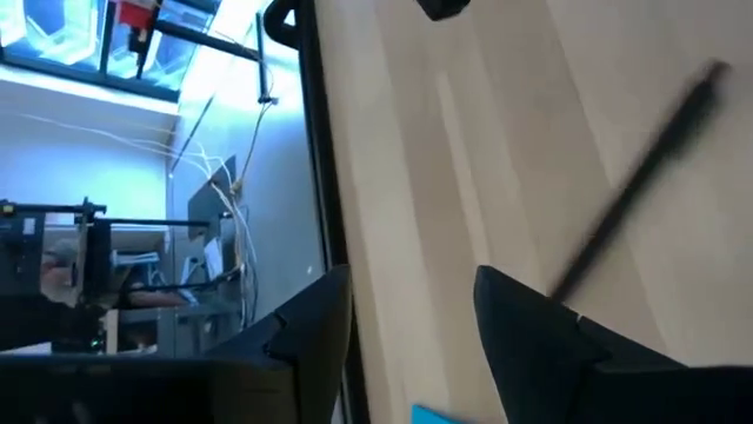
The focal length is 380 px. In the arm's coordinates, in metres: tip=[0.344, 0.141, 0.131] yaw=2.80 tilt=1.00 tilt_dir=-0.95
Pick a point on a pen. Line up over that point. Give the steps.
Pen: pixel (641, 177)
Where the gripper would land: (614, 279)
Offset right in the picture ≈ 0.018 m
Offset up in the picture ≈ 0.050 m
Picture right, in the arm's axes = (cos(yaw), sin(yaw)) = (cos(2.80), sin(2.80)) = (-0.942, 0.335)
Picture up, in the arm's axes = (-sin(yaw), cos(yaw)) = (-0.335, -0.942)
Move = offset right × picture right + offset up × picture up = 0.018 × (-0.942, 0.335) + 0.050 × (-0.335, -0.942) = (-0.034, -0.041) m
Goal = tip + move = (0.344, 0.141) + (-0.034, -0.041) = (0.310, 0.100) m
Length of the move = √((-0.034)² + (-0.041)²) = 0.053 m
Lined up already (within 0.02 m)? 0.053 ≥ 0.02, so no
